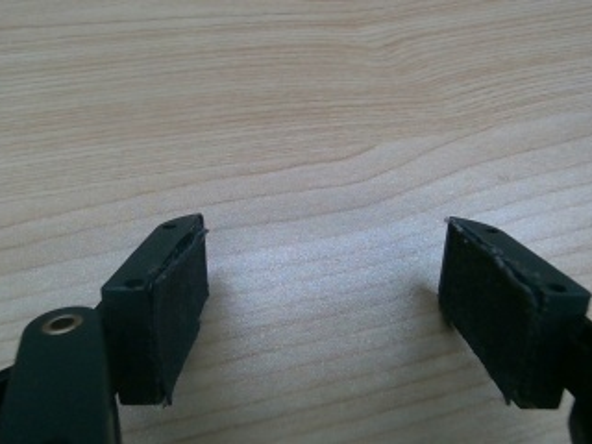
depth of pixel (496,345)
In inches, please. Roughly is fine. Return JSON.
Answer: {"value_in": 3}
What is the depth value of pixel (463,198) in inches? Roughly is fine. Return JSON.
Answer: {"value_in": 5}
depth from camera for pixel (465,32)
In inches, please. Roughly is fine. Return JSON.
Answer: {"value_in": 7}
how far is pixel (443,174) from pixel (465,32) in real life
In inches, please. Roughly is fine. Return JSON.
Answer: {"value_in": 3}
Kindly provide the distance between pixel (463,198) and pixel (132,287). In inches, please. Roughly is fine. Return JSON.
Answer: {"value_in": 4}
